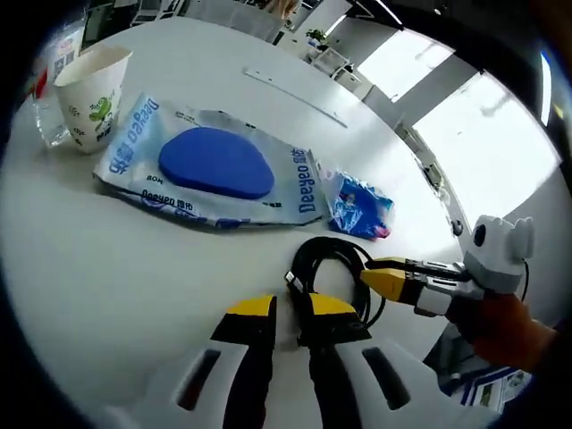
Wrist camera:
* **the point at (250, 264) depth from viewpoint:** 14.1 cm
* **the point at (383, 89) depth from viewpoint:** 269.1 cm
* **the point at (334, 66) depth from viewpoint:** 239.6 cm
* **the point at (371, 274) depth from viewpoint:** 16.5 cm
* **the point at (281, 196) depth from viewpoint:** 18.4 cm
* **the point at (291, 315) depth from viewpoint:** 13.8 cm
